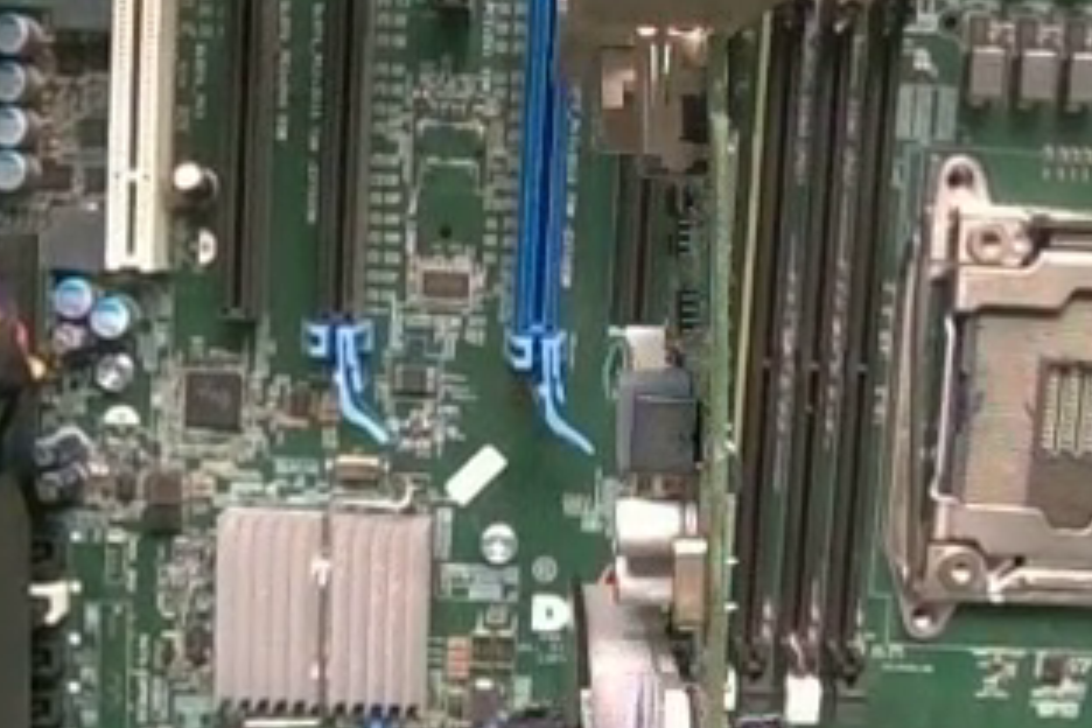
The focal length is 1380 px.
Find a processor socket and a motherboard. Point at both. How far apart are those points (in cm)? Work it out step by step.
Processor socket: at (1076, 344), depth ≈ 29.1 cm
Motherboard: at (967, 327), depth ≈ 29.0 cm
Offset across the image ≈ 2.4 cm
Depth offset = 29.1 - 29.0 = 0.1 cm
Straight-line distance = sqrt(offset across the image^2 + depth offset^2) = sqrt(2.4^2 + 0.1^2) = 2.4 cm
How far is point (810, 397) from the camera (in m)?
0.291
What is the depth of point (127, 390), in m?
0.289
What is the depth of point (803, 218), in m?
0.287
